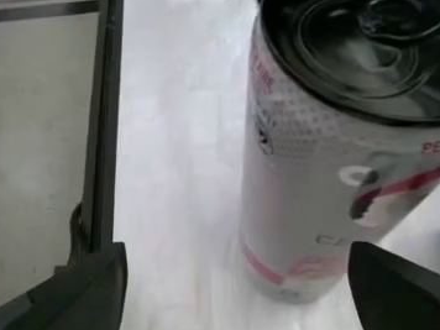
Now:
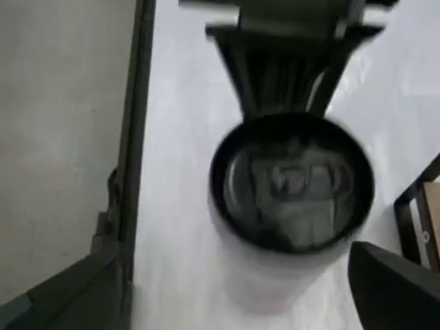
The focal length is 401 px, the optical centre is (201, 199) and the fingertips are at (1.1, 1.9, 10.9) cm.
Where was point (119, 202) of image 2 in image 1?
[86, 245]
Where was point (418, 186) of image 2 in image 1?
out of view
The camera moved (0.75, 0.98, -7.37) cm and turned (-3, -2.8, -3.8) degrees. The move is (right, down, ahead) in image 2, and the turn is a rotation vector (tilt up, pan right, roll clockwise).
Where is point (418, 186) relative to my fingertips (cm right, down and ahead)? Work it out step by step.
In image 1: out of view, so can't triangulate
Depth ≈ 25.1 cm
Right of the camera = (x − centre x) × depth ÷ focal length = (418 − 201) × 25.1 ÷ 401 = 13.6 cm
Down from the camera = (y − centre y) × depth ÷ focal length = (186 − 199) × 25.1 ÷ 401 = -0.8 cm
Offset = (right, down, depth) − fingertips = (13.6, -0.8, 25.1) − (1.1, 1.9, 10.9) = (12.5, -2.7, 14.2) cm
If I closed now, would that point be between the fingertips? no
